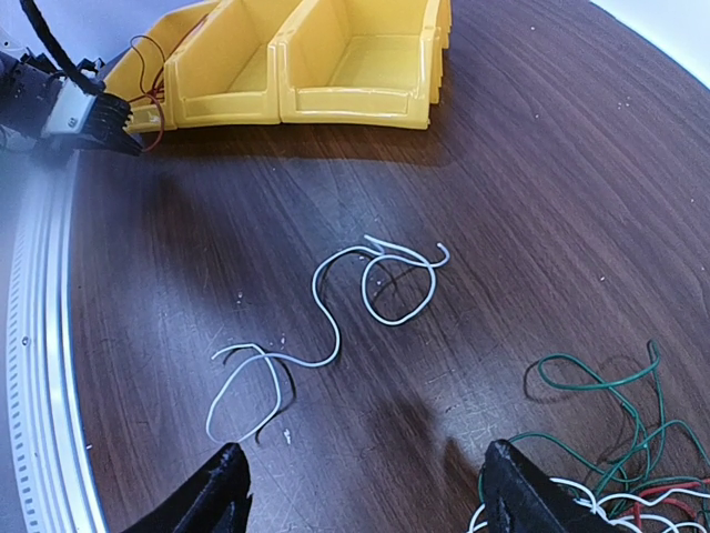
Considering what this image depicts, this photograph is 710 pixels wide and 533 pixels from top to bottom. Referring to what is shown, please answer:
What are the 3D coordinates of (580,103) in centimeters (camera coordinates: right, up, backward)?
(19.6, 14.2, -27.4)

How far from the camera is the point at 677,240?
20.7 cm

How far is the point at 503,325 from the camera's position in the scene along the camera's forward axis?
0.213 m

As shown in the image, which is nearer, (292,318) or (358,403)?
(358,403)

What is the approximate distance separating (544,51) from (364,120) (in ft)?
0.718

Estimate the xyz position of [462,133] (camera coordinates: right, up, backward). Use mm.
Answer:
(81, 104, -281)

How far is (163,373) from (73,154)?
1.288 feet

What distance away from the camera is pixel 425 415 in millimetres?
201

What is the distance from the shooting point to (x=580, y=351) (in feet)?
0.642

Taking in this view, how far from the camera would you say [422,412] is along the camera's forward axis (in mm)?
202

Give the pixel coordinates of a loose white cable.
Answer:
(334, 322)

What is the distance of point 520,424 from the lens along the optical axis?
0.186m

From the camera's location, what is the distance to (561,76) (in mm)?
292

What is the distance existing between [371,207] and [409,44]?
20.6 centimetres

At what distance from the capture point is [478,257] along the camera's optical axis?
235 mm

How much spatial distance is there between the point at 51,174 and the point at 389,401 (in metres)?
0.550

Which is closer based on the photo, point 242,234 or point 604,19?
point 242,234
